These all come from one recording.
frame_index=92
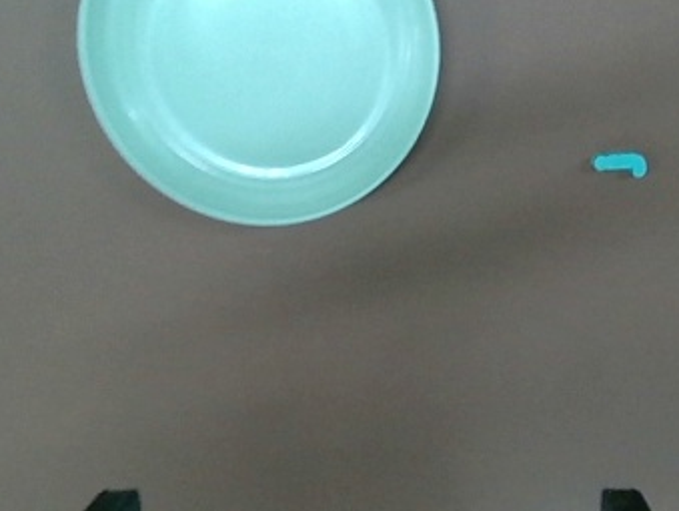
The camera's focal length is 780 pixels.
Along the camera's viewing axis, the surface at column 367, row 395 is 522mm out.
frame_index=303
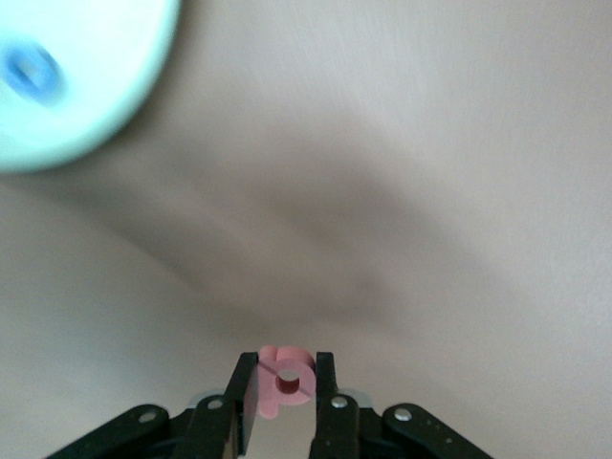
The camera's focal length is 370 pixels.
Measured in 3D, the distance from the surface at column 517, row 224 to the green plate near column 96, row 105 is 221mm.
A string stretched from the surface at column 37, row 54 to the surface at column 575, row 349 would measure 331mm.
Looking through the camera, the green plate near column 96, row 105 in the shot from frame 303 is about 173mm away.
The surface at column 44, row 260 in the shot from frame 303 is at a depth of 217mm.
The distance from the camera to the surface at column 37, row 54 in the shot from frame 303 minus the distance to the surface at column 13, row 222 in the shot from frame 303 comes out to -37mm.
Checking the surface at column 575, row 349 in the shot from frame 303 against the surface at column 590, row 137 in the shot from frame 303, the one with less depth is the surface at column 590, row 137 in the shot from frame 303.
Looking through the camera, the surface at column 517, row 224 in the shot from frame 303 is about 198mm away.
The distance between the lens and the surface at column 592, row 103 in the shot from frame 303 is 176mm.
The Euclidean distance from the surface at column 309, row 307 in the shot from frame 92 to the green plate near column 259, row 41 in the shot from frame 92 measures 168mm.
